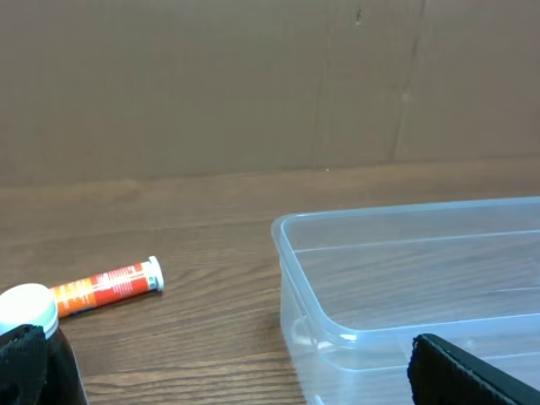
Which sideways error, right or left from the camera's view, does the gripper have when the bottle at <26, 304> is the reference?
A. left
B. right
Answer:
B.
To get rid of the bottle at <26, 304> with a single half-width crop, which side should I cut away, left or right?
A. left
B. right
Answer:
A.
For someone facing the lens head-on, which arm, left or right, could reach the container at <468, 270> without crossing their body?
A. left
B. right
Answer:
A.
